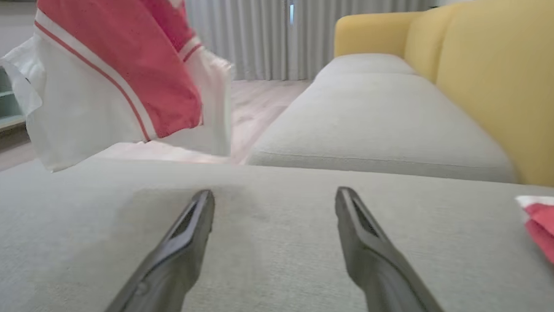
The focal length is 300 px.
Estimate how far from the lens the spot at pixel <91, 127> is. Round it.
0.3 metres.

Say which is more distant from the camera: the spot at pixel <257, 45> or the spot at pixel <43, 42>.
The spot at pixel <257, 45>.

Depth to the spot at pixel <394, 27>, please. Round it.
2.5 metres.

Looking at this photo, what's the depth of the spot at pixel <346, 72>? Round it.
1.6 metres.

